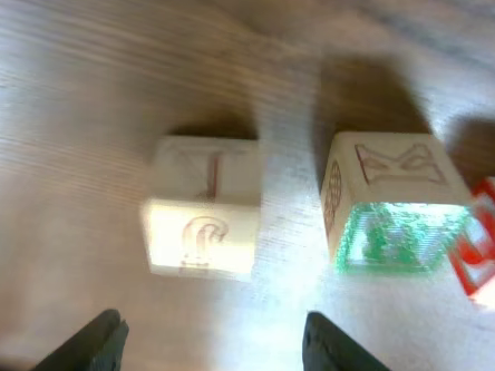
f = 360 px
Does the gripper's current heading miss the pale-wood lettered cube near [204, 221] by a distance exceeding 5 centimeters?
no
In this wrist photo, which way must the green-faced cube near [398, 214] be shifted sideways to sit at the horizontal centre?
left
